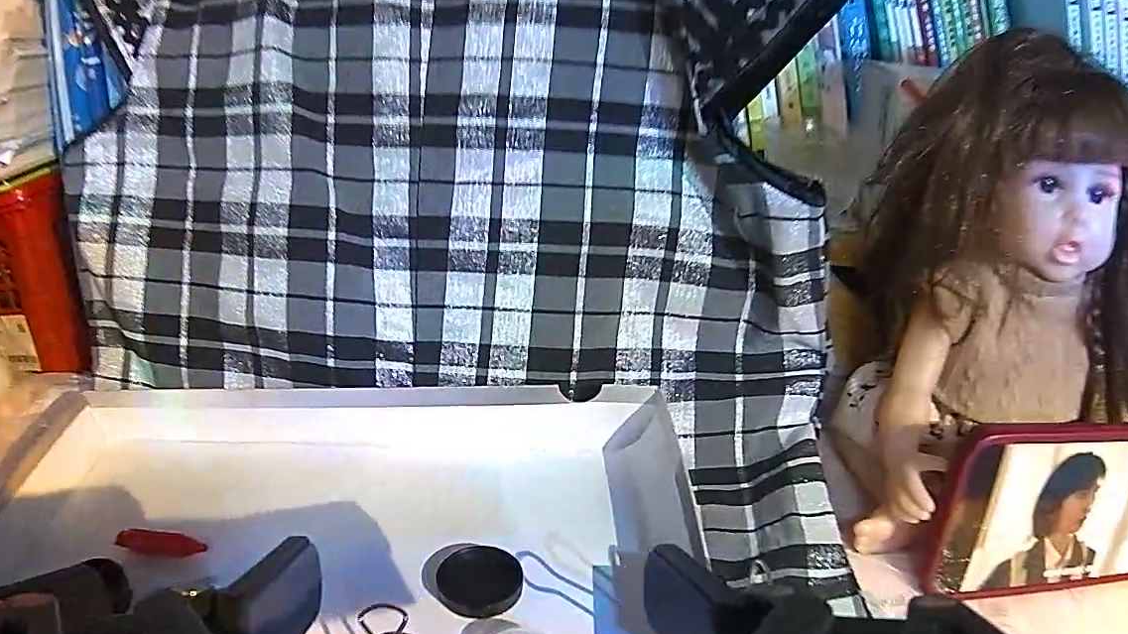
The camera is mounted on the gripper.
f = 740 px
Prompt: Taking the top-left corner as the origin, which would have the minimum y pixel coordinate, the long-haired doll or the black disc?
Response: the long-haired doll

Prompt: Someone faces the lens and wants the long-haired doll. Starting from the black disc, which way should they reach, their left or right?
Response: left

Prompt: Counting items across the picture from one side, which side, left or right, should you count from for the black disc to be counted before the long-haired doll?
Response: left

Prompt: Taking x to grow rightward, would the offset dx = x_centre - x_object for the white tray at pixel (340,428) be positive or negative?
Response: positive

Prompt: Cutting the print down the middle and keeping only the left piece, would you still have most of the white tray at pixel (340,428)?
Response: yes

